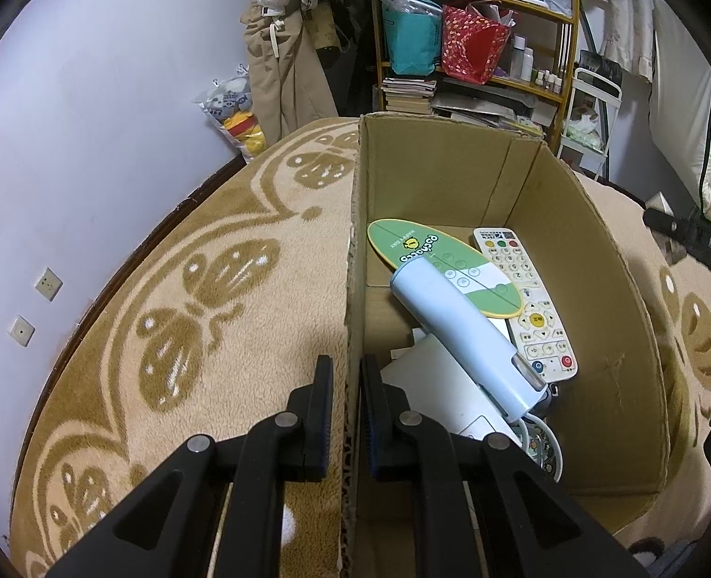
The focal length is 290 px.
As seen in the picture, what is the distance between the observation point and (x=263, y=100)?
2.659ft

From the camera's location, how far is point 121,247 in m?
0.762

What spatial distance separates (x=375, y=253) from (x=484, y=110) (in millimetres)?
942

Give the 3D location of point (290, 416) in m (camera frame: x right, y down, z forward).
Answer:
(-0.019, 0.038, 0.077)

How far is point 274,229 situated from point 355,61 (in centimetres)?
100.0

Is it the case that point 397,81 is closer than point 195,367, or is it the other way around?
point 195,367

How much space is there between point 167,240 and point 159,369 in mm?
177

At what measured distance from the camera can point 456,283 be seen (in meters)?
0.182

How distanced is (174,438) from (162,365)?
0.223ft

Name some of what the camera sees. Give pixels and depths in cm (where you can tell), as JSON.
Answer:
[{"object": "green oval board", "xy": [424, 254]}, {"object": "white remote control", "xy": [531, 303], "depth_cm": 16.8}, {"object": "cardboard box", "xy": [443, 173], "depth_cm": 20.2}, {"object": "pale blue bottle", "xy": [461, 340], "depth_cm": 13.8}]

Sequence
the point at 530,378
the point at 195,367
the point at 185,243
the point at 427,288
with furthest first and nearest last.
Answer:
the point at 185,243 > the point at 195,367 > the point at 427,288 > the point at 530,378

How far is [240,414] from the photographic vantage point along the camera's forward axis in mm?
178

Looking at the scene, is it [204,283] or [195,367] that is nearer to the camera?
[195,367]

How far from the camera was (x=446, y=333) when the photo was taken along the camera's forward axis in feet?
0.470

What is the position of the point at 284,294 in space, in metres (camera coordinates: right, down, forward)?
(-0.059, 0.004, 0.237)

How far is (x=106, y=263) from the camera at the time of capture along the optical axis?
71.9 centimetres

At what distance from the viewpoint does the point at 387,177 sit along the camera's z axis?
210mm

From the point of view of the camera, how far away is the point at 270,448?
0.064m
